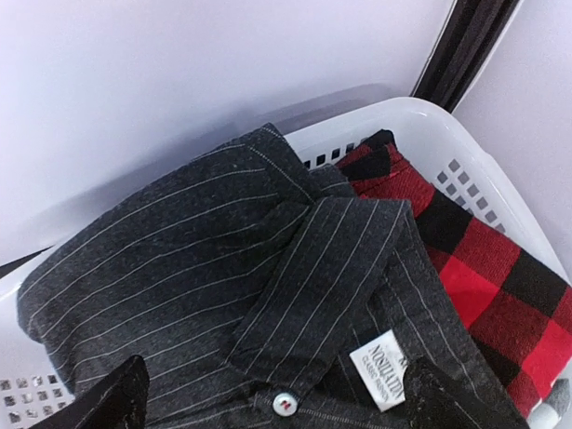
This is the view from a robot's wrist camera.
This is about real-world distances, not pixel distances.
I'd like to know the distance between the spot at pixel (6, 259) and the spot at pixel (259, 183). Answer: Somewhere around 307 millimeters.
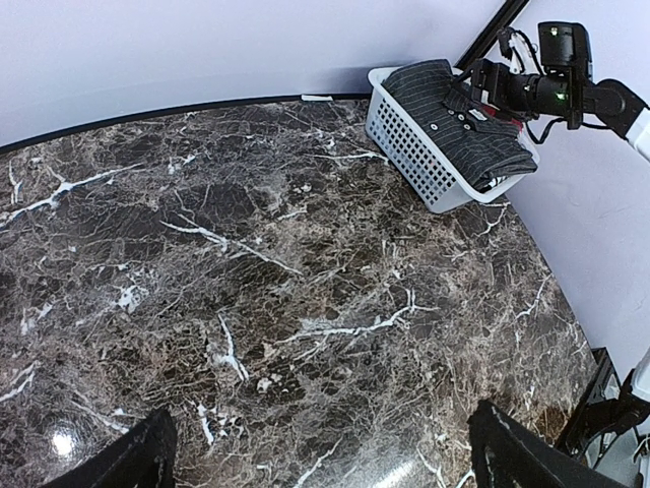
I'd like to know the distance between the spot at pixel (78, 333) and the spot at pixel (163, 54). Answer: Somewhere around 353 millimeters.
